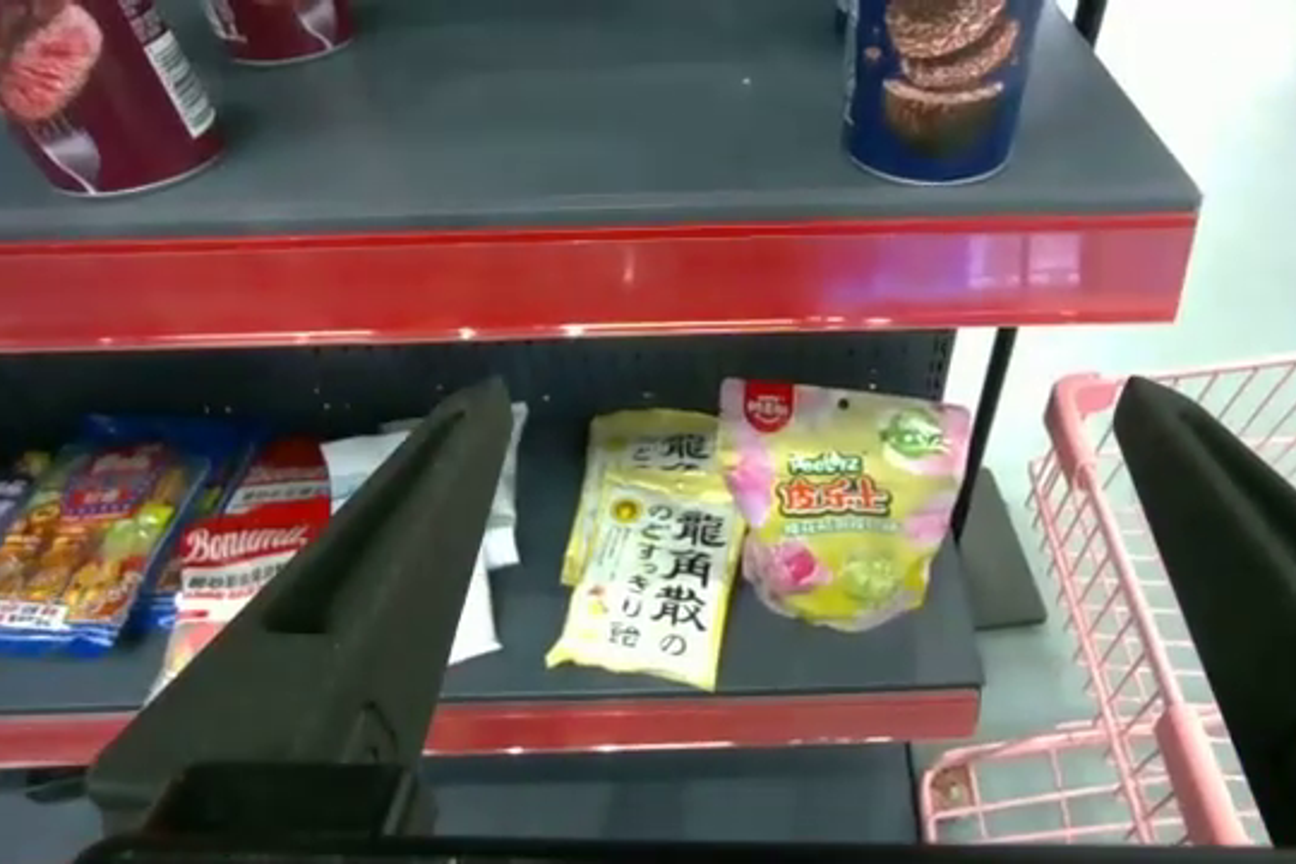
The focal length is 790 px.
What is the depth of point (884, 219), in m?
0.283
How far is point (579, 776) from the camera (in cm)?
93.9
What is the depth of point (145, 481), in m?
0.705
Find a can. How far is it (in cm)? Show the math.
Position in the image: (934, 49)
Opposite edges: (848, 92), (1023, 92)
Apparent size = 1023 - 848 = 175 px
Real size: about 6.0 cm
Distance from the camera = focal length * real size / apparent size = 790 * 6.0 / 175 = 27.1 cm
